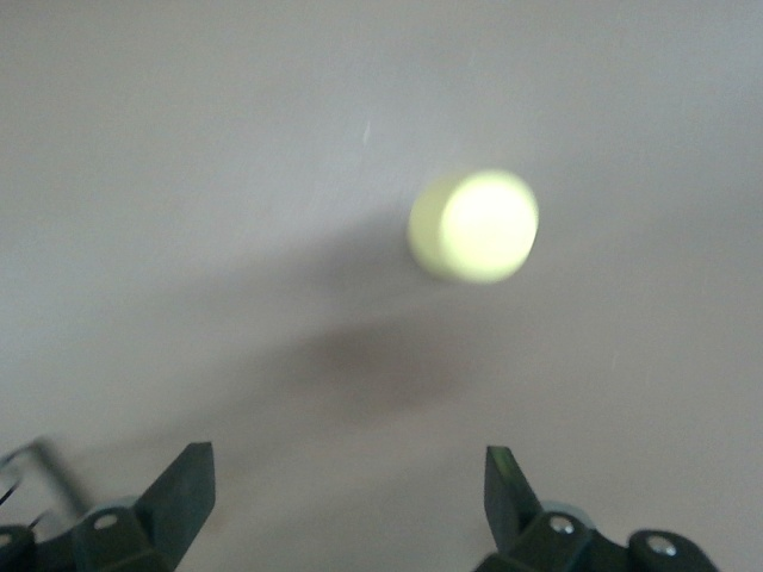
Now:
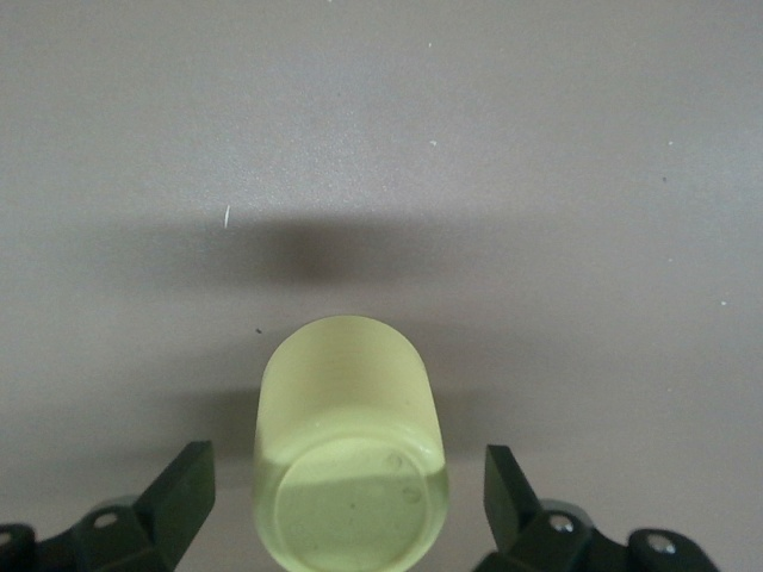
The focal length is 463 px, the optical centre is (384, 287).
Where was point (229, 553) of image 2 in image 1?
[411, 345]
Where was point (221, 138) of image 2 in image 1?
[349, 96]
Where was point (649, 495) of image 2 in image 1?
[666, 252]
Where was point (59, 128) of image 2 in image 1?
[263, 116]
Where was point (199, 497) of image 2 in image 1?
on the gripper
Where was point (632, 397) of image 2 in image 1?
[637, 189]
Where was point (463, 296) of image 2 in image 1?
[511, 151]
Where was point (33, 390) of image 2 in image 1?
[281, 270]
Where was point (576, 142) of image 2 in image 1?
[556, 38]
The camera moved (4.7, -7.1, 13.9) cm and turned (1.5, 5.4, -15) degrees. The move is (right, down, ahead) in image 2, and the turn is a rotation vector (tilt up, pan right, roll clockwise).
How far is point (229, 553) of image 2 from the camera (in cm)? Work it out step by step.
Same point in image 1: (411, 345)
Lens distortion: small
With the camera's turn undone = (411, 345) rotated by (-1.5, -5.4, 15) degrees = (350, 357)
Shift in y = 357 - 553 = -196 px
Pixels from centre = 357 - 287 = 70 px
Depth = (focal length * move down - pixels from centre * move ahead) / shift = (463 * (-7.1) - 70 * 13.9) / (-196) = (-3287.3 - 973) / (-196) = -4260.3 / (-196) = 21.7 cm
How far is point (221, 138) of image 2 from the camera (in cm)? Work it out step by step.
Same point in image 1: (349, 96)
Lens distortion: small
With the camera's turn undone = (349, 96) rotated by (-1.5, -5.4, 15) degrees = (355, 101)
Shift in x = 355 - 221 = 134 px
Pixels from centre = 355 - 384 = -29 px
Depth = (focal length * move right - pixels from centre * move ahead) / shift = (463 * 4.7 - (-29) * 13.9) / 134 = (2176.1 - (-403.1)) / 134 = 2579.2 / 134 = 19.2 cm
